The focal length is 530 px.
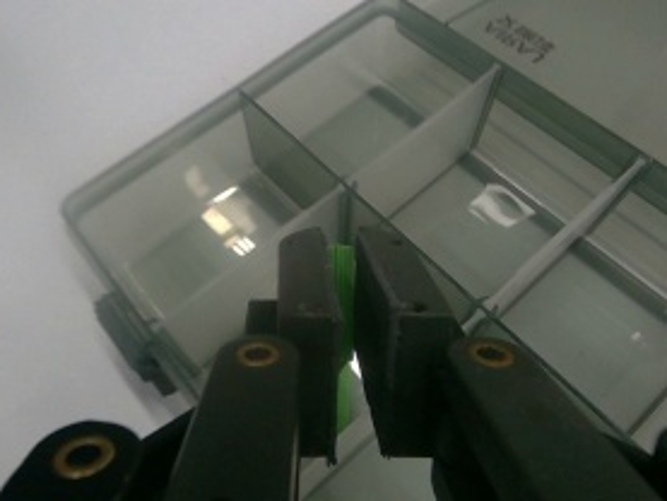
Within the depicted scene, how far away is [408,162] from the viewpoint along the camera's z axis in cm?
16.0

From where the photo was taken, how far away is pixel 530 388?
66 mm

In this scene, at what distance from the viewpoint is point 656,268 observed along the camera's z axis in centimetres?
17.4

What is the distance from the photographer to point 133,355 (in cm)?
13.1

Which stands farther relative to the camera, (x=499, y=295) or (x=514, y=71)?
(x=514, y=71)

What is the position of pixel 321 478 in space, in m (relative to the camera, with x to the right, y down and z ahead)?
(-0.004, 0.063, 0.145)

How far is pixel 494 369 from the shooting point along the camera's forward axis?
0.069 meters

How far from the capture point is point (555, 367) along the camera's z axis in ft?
0.527

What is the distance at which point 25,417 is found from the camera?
155 mm

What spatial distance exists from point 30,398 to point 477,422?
15.0 centimetres

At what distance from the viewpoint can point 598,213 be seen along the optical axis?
151mm

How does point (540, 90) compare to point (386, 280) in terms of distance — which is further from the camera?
point (540, 90)

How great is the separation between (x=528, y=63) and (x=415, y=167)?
0.082 m

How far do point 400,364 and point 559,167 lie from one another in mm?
143

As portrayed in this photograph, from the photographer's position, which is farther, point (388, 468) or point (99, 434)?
point (388, 468)

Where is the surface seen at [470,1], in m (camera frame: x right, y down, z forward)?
(0.059, -0.108, 0.232)

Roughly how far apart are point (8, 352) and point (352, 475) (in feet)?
0.385

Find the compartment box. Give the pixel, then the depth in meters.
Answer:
(179, 225), 0.181 meters
